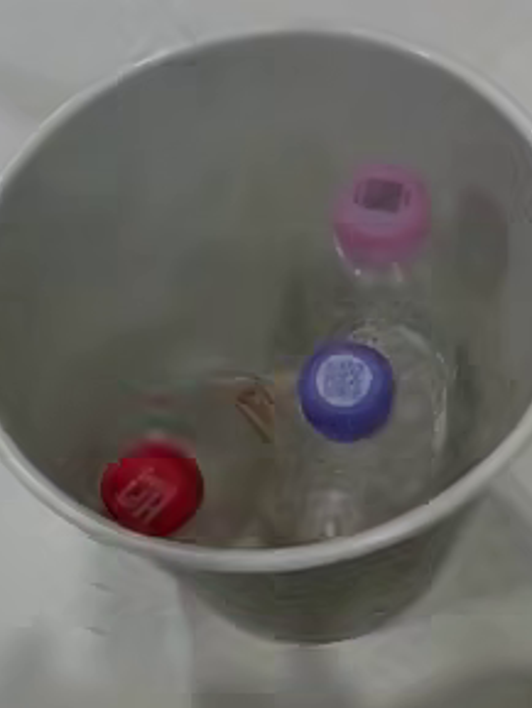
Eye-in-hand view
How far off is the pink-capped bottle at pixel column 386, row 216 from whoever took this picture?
Its depth is about 33.4 cm.
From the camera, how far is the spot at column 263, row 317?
Estimated at 49.0 cm.
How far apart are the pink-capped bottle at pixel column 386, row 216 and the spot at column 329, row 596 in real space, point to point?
Around 13.4 cm, point to point.
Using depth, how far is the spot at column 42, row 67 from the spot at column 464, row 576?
Straight line: 45.4 cm.
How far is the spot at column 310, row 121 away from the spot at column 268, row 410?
About 16.7 cm, straight-line.
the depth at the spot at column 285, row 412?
Looks like 50.8 cm.
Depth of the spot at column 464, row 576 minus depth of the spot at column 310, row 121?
9.5 cm, approximately.
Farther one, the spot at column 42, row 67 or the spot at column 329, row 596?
The more distant is the spot at column 42, row 67.
